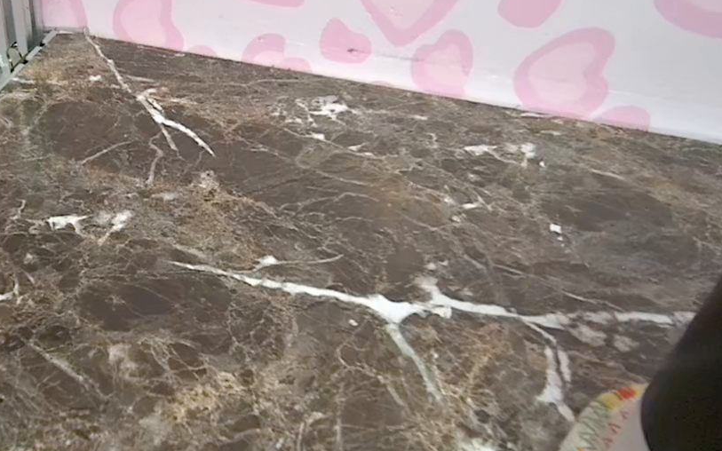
Prompt: Depth check: is the spot at 623,219 in front of the spot at 669,407 from the camera's point of view? (yes/no)
Response: no

Prompt: How far is the spot at 131,203 from where the picture was taken in metres?
Response: 0.298 m

Prompt: Looking at this photo, what's the depth of the spot at 328,66 in metres?
Response: 0.463 m

Prompt: Can you measure the spot at 3,99 to the spot at 328,66 in metres?
Response: 0.236 m

Prompt: i need the depth for the spot at 174,33
Give it in metres.
Response: 0.458 m

Prompt: Compute the depth of the spot at 3,99 in camera coordinates. Give it in metres.
Response: 0.338 m

